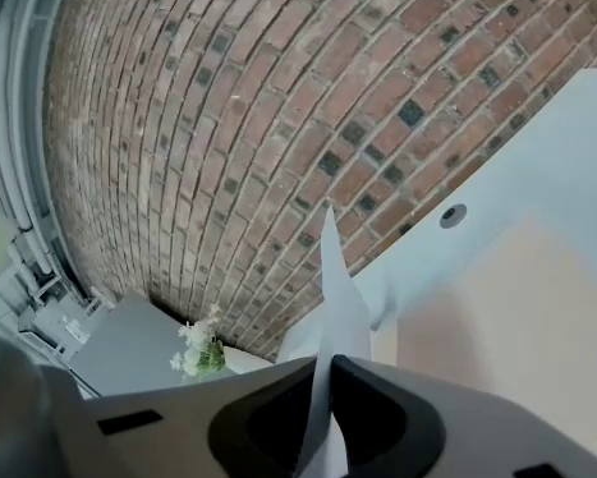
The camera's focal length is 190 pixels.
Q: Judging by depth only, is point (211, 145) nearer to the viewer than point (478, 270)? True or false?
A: false
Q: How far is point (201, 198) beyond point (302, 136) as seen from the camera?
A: about 15.1 cm
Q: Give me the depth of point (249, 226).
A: about 54.5 cm
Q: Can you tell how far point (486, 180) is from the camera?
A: about 24.9 cm
